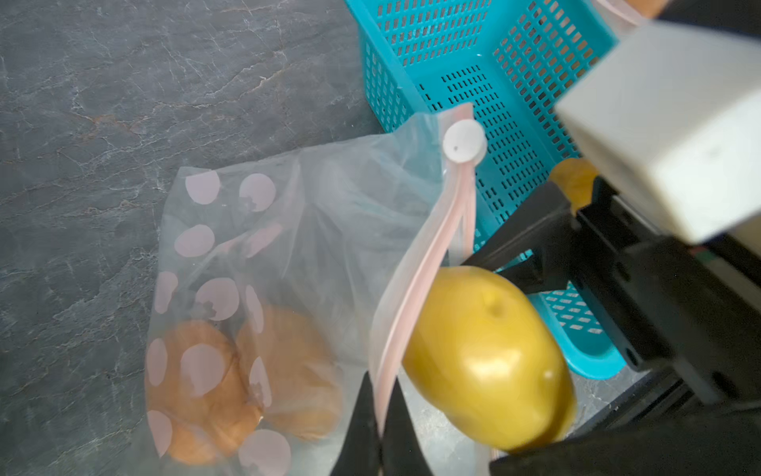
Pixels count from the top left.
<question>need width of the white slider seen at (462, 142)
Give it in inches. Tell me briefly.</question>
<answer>Width-wise, the white slider seen at (462, 142) comes in at 0.7 inches.</answer>
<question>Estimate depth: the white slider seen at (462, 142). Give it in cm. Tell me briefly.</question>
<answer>In camera coordinates, the white slider seen at (462, 142) has a depth of 10.1 centimeters.</answer>
